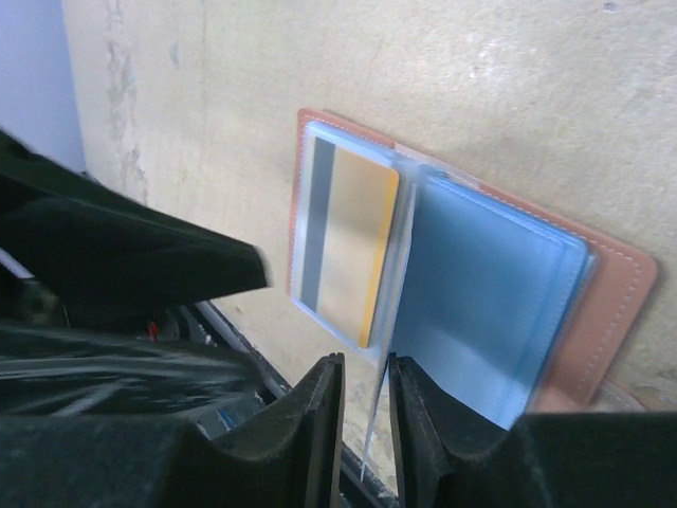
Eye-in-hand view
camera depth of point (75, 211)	0.14 metres
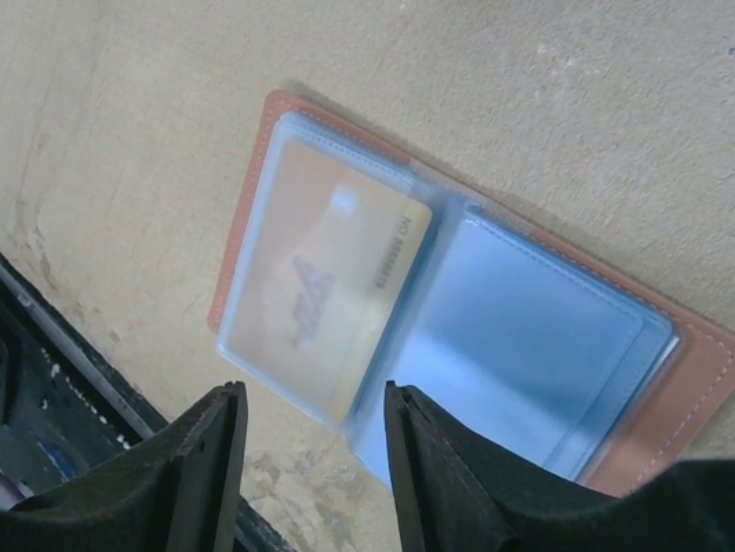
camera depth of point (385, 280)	0.19 metres
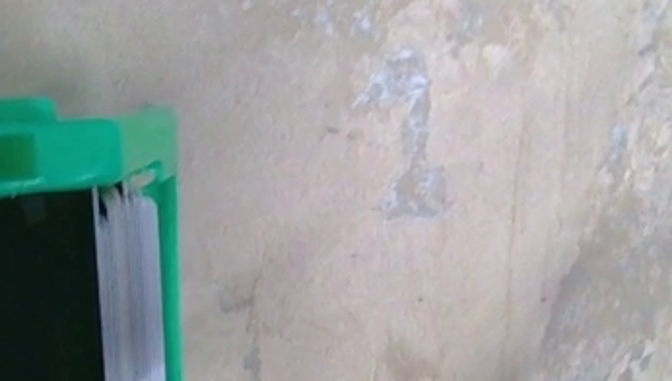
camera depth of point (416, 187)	0.29 metres
